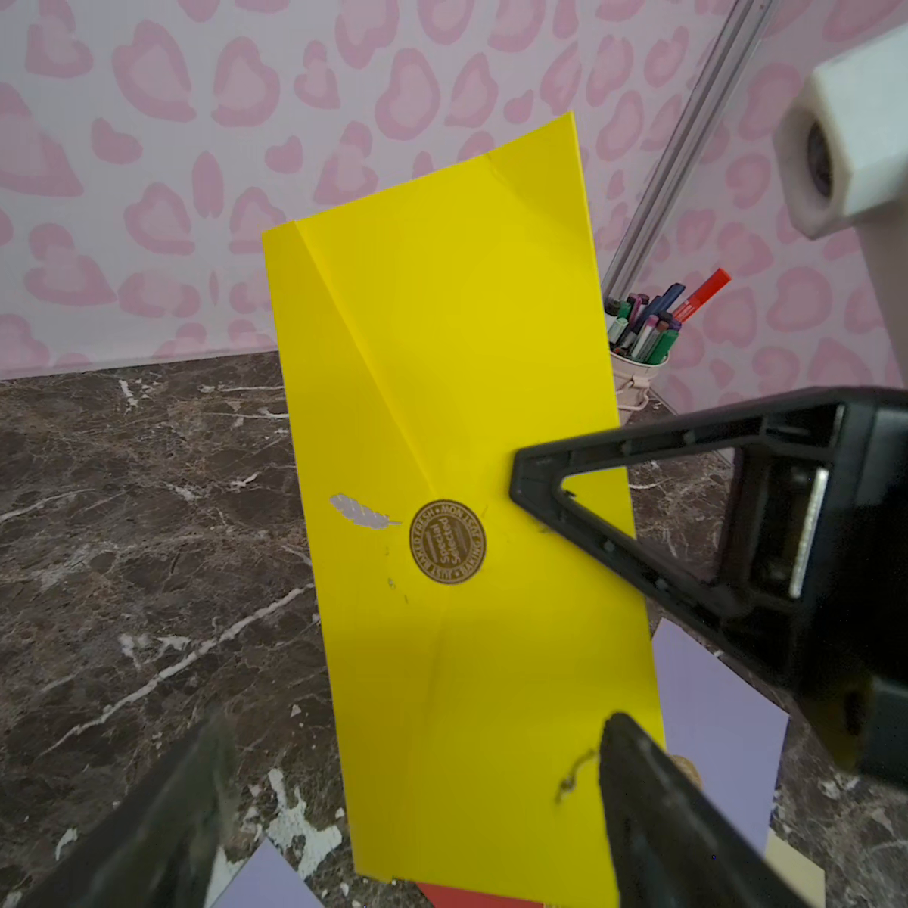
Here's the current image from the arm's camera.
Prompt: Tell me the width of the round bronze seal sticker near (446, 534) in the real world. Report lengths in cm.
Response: 2.3 cm.

